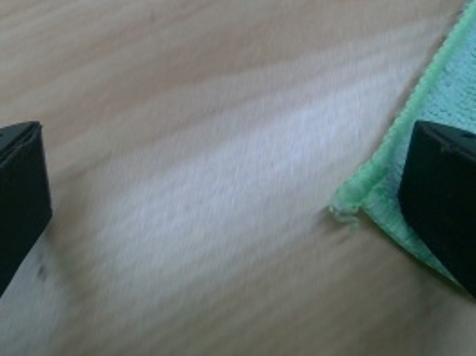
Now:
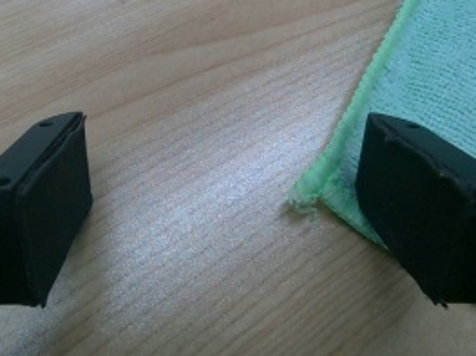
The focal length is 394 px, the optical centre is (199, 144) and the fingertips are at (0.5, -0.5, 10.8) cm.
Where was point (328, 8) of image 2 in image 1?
[380, 27]
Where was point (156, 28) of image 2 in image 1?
[188, 51]
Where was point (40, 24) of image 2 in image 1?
[66, 45]
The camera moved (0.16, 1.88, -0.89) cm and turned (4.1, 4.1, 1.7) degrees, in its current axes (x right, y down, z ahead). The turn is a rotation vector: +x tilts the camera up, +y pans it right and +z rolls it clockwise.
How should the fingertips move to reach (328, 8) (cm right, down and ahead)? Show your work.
Match in image 1: (380, 27)
Lens distortion: small
Corrected for the turn = (380, 27) rotated by (-4.1, -4.1, -1.7) degrees = (341, 55)
Shift in y = 55 - 8 = 47 px
Pixels from centre = 55 - 144 = -89 px
Depth = (focal length * move down - pixels from centre * move ahead) / shift = (394 * 1.88 - (-89) * (-0.89)) / 47 = (740.72 - 79.21) / 47 = 661.51 / 47 = 14.1 cm
Right of the camera = (x - centre x) * depth / focal length = (328 - 199) * 14.1 / 394 = 4.6 cm
Down from the camera = (y - centre y) * depth / focal length = (8 - 144) * 14.1 / 394 = -4.9 cm
Offset = (right, down, depth) - fingertips = (4.6, -4.9, 14.1) - (0.5, -0.5, 10.8) = (4.1, -4.4, 3.3) cm
Is that point where the fingertips would close? no
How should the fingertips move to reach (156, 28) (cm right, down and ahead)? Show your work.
Match in image 1: (188, 51)
Lens distortion: small
Corrected for the turn = (188, 51) rotated by (-4.1, -4.1, -1.7) degrees = (158, 81)
Shift in y = 81 - 28 = 53 px
Pixels from centre = 81 - 144 = -63 px
Depth = (focal length * move down - pixels from centre * move ahead) / shift = (394 * 1.88 - (-63) * (-0.89)) / 53 = (740.72 - 56.07) / 53 = 684.65 / 53 = 12.9 cm
Right of the camera = (x - centre x) * depth / focal length = (156 - 199) * 12.9 / 394 = -1.4 cm
Down from the camera = (y - centre y) * depth / focal length = (28 - 144) * 12.9 / 394 = -3.8 cm
Offset = (right, down, depth) - fingertips = (-1.4, -3.8, 12.9) - (0.5, -0.5, 10.8) = (-1.9, -3.3, 2.1) cm
Is that point where the fingertips would close? no
